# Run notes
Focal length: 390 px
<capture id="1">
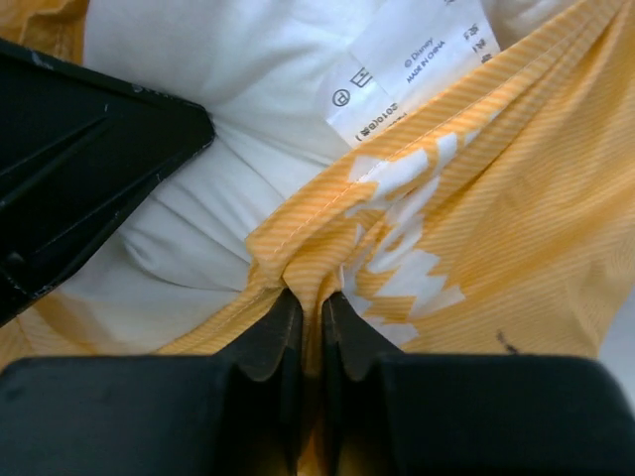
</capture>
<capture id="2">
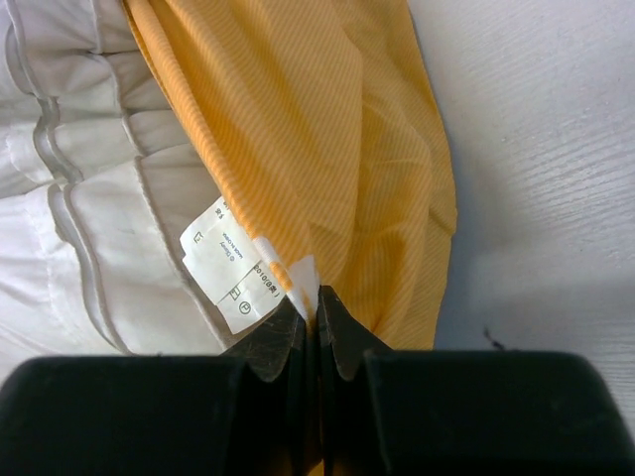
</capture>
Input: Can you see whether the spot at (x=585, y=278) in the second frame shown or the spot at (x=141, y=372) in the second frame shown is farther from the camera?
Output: spot at (x=585, y=278) in the second frame shown
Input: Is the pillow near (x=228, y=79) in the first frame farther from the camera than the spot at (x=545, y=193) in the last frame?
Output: no
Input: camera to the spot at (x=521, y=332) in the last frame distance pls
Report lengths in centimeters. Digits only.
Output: 20.8
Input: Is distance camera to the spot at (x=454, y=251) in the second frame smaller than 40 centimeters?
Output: yes
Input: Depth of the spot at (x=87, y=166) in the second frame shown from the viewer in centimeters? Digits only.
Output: 26.1
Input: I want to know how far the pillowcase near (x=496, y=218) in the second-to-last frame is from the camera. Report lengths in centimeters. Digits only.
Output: 13.9
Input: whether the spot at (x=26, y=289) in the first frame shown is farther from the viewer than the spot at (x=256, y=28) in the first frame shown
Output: no
